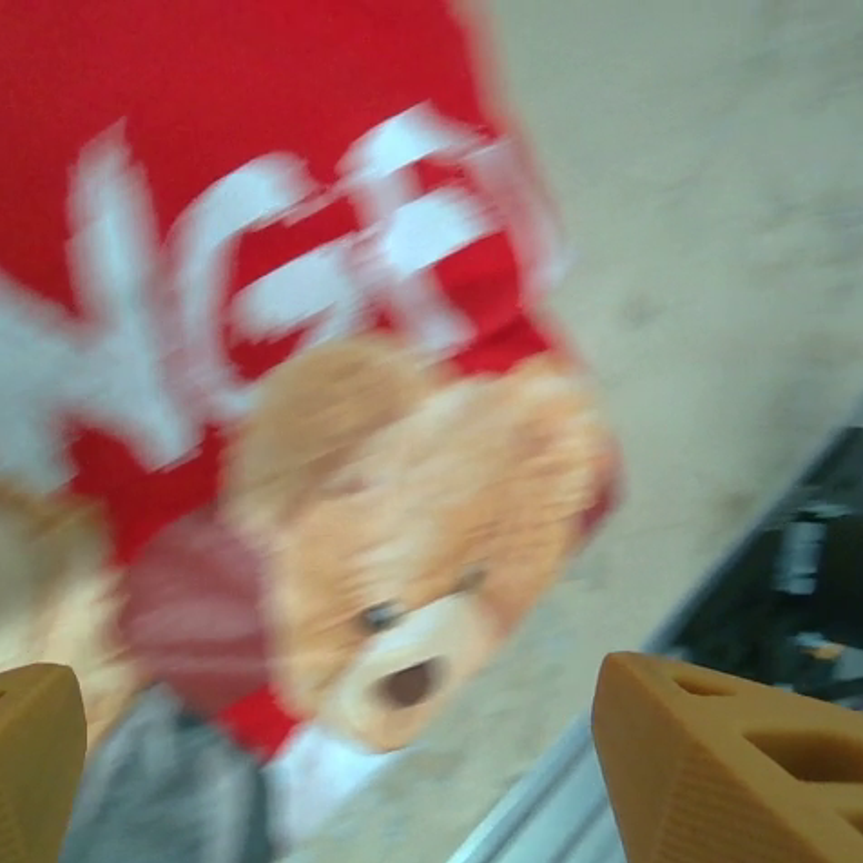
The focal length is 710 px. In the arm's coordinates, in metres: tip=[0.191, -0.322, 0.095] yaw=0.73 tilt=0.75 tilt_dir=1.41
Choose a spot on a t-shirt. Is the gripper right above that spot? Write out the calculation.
T-shirt: at (194, 267)
Going straight down, the gripper lands at: (137, 587)
Gap right in the picture ≈ 0.012 m
Gap up in the picture ≈ 0.069 m
Picture right, in the arm's axes = (cos(yaw), sin(yaw)) = (cos(0.73), sin(0.73)) = (0.745, 0.667)
Picture up, in the arm's axes = (-sin(yaw), cos(yaw)) = (-0.667, 0.745)
Move = gap right × picture right + gap up × picture up = 0.012 × (0.745, 0.667) + 0.069 × (-0.667, 0.745) = (-0.037, 0.059) m
Goal = tip + move = (0.191, -0.322) + (-0.037, 0.059) = (0.154, -0.263) m
Length of the move = √((-0.037)² + 0.059²) = 0.070 m
Lined up (within 0.02 m)? 0.070 ≥ 0.02, so no
